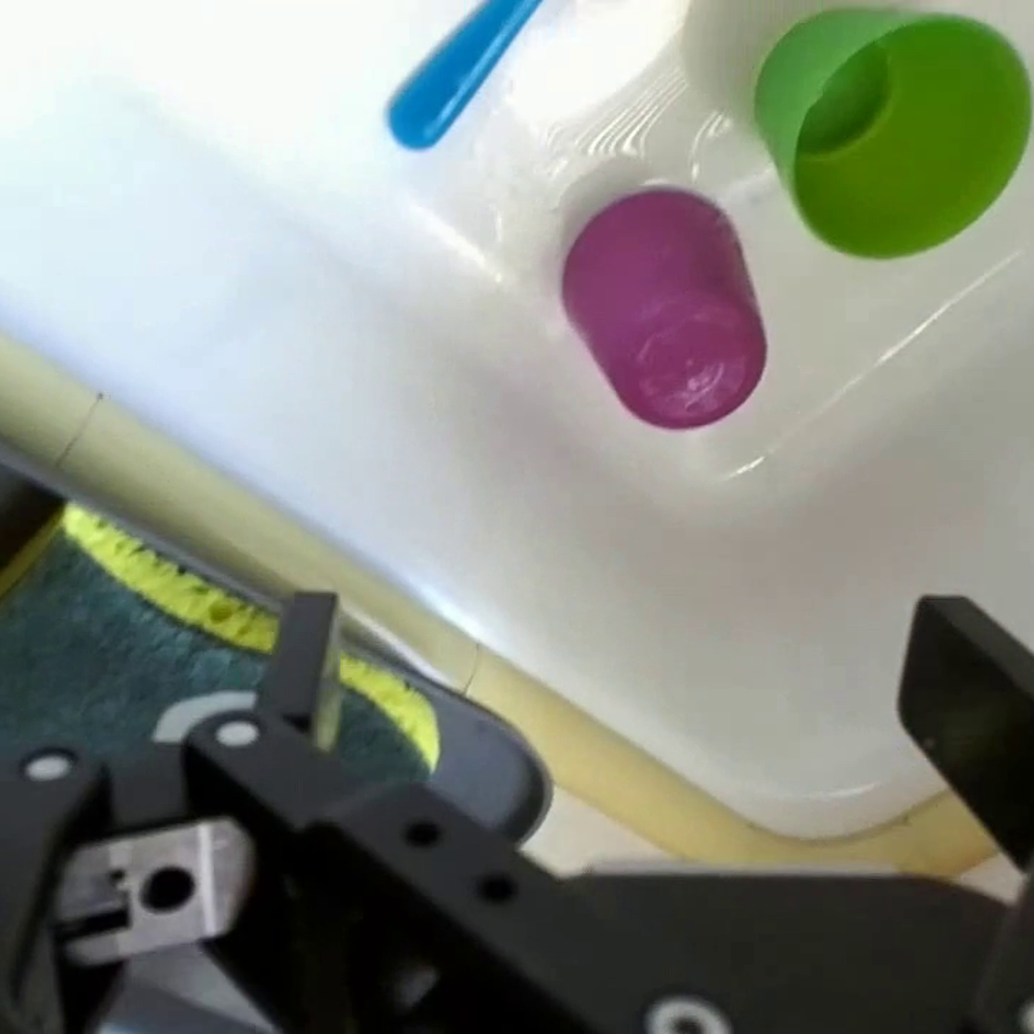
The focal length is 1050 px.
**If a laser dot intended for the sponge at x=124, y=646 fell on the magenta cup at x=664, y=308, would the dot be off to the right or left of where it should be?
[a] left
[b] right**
[b]

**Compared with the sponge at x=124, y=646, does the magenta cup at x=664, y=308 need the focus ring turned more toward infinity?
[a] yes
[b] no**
[a]

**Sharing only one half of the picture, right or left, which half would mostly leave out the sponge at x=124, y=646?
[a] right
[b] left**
[a]

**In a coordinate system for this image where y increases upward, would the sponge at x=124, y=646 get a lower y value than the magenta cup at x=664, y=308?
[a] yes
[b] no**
[a]

